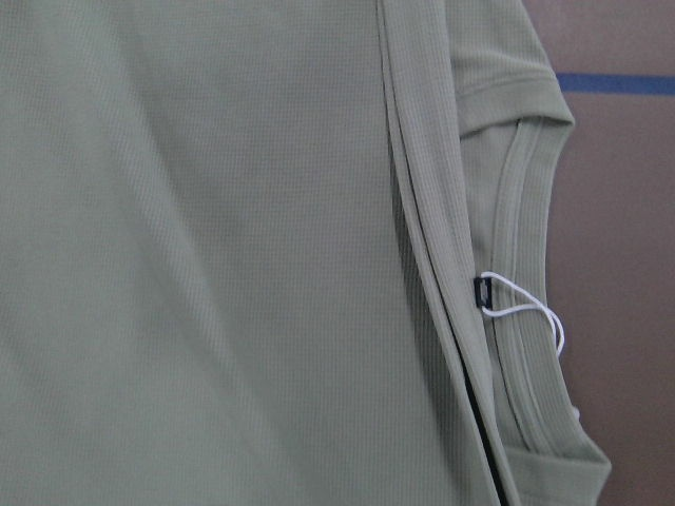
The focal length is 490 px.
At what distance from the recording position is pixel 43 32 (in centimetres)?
27.6

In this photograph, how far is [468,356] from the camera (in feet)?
0.74

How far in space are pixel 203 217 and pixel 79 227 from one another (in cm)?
6.7

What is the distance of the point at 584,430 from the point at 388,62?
20.6cm

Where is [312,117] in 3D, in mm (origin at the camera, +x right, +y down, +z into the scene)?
(-14, -70, 256)

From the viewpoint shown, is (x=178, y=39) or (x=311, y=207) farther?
(x=178, y=39)

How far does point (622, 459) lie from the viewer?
8.91 inches

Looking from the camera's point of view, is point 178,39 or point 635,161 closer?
point 635,161

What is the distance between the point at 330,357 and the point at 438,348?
0.05 meters

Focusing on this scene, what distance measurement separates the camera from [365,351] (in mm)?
238

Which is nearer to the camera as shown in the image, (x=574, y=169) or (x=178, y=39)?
(x=574, y=169)

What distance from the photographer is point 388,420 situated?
9.18 inches

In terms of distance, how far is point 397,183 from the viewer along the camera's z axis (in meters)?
0.25

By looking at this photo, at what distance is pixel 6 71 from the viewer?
0.27 m

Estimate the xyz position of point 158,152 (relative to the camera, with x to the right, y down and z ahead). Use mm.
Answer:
(-95, -52, 258)

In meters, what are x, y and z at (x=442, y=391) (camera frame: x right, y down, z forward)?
(0.050, 0.067, 0.233)

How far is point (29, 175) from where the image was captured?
10.37 inches

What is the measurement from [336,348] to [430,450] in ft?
0.21

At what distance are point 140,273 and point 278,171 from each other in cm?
8.9

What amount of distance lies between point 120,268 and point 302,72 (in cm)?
14.0

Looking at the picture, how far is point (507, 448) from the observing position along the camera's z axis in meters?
0.23
